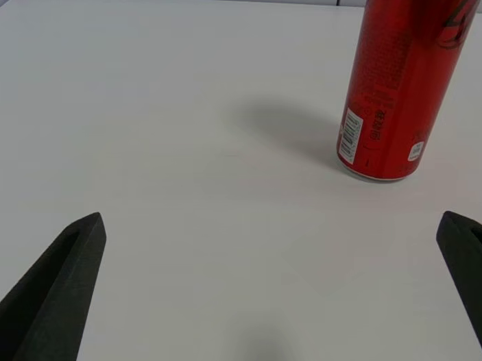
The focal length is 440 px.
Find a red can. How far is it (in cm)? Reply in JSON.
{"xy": [406, 82], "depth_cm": 24.2}
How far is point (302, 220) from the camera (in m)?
0.261
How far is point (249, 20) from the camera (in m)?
0.511
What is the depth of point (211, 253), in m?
0.239
